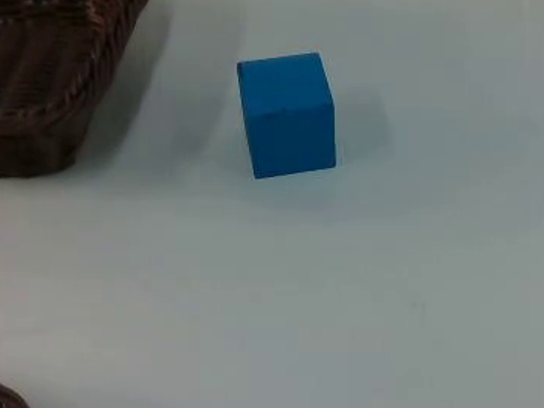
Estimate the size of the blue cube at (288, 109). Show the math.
True size ≈ 6.7 cm
Edges: (281, 57), (297, 174)
Size in pixels = √((297 − 281)² + (174 − 57)²) = 118 px
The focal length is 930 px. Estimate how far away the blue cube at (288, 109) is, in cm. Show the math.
Depth = focal length × true size / size in pixels = 930 × 6.7 / 118 = 52.8 cm
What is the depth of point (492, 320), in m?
0.48
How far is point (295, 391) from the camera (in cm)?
45.2
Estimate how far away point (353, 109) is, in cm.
58.8
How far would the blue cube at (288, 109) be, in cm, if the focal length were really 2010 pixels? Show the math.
Depth = focal length × true size / size in pixels = 2010 × 6.7 / 118 = 114.1 cm
